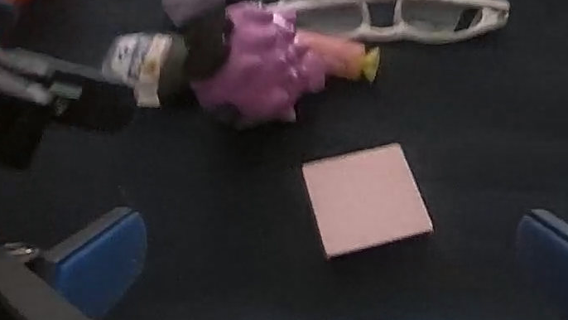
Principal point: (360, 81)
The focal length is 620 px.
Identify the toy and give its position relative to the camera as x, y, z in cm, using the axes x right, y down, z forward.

(-3.1, -0.2, 24.1)

